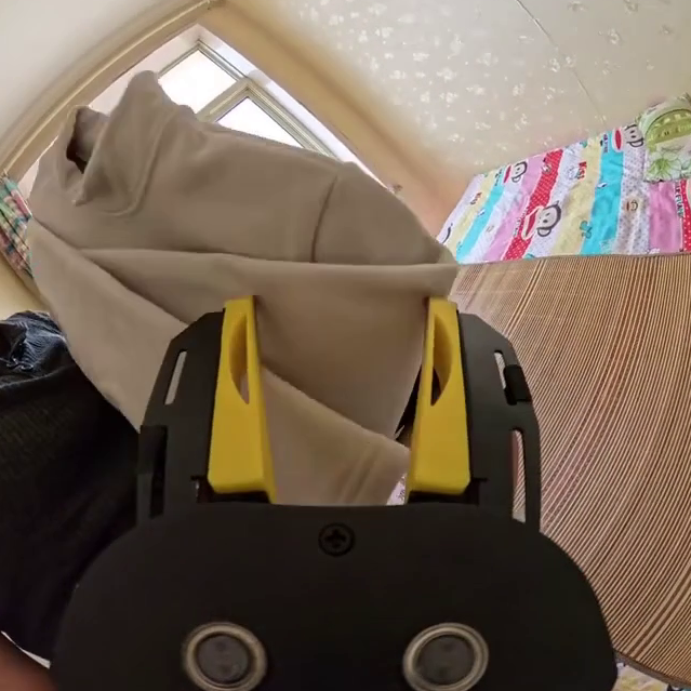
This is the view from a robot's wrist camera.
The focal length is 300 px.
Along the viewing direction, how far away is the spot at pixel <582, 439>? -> It's roughly 52 cm from the lens.
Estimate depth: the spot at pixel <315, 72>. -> Close to 172 cm.
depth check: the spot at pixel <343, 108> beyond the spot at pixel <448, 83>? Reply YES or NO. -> YES.
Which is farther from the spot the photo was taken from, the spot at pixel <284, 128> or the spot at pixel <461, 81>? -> Farther: the spot at pixel <284, 128>
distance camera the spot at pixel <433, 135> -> Looks like 170 cm.
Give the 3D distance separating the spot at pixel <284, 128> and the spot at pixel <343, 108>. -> Approximately 54 cm.
